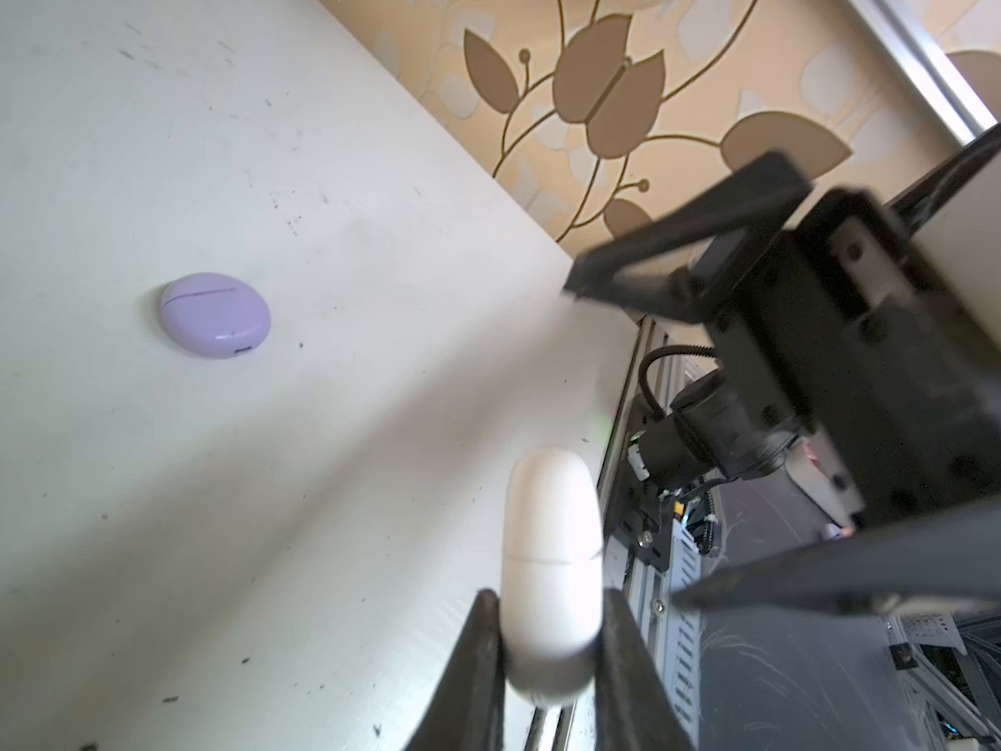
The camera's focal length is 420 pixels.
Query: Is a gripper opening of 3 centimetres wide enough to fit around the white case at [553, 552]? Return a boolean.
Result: True
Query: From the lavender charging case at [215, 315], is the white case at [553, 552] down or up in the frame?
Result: Down
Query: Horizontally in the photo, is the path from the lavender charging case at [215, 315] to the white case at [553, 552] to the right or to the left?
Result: Right
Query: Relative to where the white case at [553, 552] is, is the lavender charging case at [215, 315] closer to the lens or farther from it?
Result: Farther
